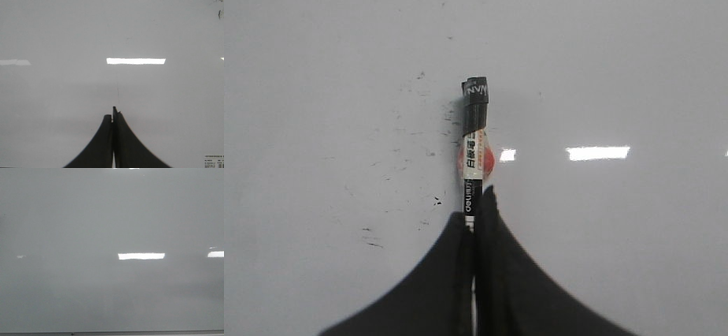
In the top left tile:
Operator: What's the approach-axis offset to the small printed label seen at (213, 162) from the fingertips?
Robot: Estimated 128 millimetres.
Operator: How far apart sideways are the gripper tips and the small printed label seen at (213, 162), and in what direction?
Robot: It's 169 millimetres right.
